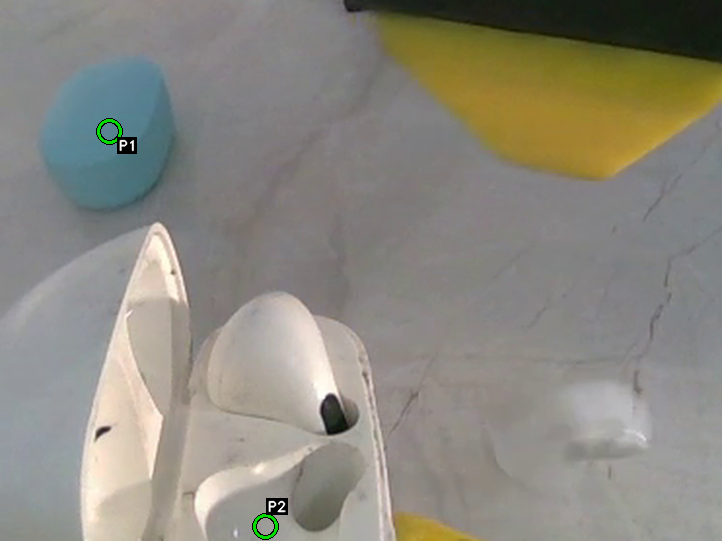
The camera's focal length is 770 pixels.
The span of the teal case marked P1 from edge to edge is 4.6 cm.
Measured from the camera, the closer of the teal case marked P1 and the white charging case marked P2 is the white charging case.
